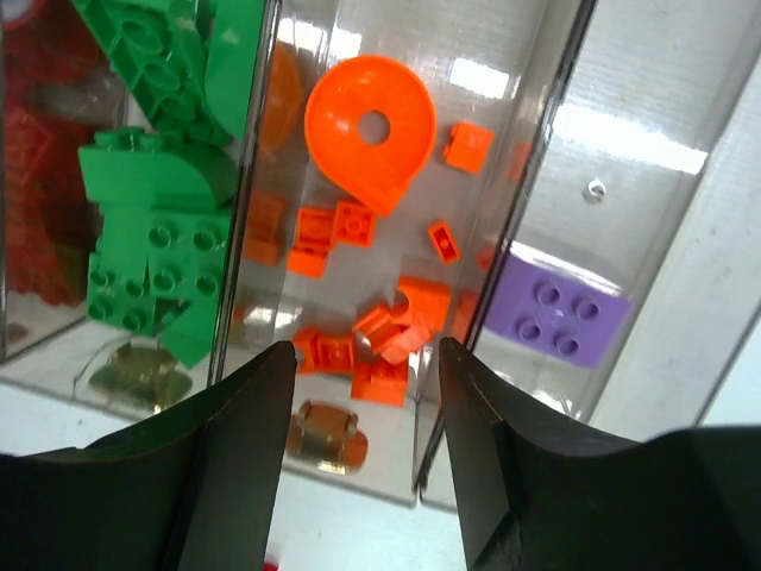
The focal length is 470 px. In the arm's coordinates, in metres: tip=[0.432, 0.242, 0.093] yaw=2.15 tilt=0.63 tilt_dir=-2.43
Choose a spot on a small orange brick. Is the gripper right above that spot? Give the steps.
Small orange brick: pixel (440, 232)
Where the gripper would land: (384, 298)
Offset right in the image ≈ 0.023 m
Offset up in the image ≈ 0.030 m
Image right, in the arm's axes = (cos(yaw), sin(yaw)) = (cos(2.15), sin(2.15)) = (-0.547, 0.837)
Image up, in the arm's axes = (-sin(yaw), cos(yaw)) = (-0.837, -0.547)
Move = offset right * image right + offset up * image up = 0.023 * (-0.547, 0.837) + 0.030 * (-0.837, -0.547) = (-0.038, 0.003) m
New position = tip + move = (0.432, 0.242) + (-0.038, 0.003) = (0.394, 0.245) m
Length of the move = sqrt((-0.038)^2 + 0.003^2) = 0.038 m
Lined up (within 0.02 m)? 0.038 >= 0.02, so no
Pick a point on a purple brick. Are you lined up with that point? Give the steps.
Purple brick: pixel (545, 309)
Where the gripper would land: (384, 298)
Offset right in the image ≈ 0.064 m
Offset up in the image ≈ 0.003 m
Image right, in the arm's axes = (cos(yaw), sin(yaw)) = (cos(2.15), sin(2.15)) = (-0.547, 0.837)
Image up, in the arm's axes = (-sin(yaw), cos(yaw)) = (-0.837, -0.547)
Move = offset right * image right + offset up * image up = 0.064 * (-0.547, 0.837) + 0.003 * (-0.837, -0.547) = (-0.038, 0.052) m
New position = tip + move = (0.432, 0.242) + (-0.038, 0.052) = (0.394, 0.294) m
Length of the move = sqrt((-0.038)^2 + 0.052^2) = 0.064 m
Lined up (within 0.02 m)? 0.064 >= 0.02, so no
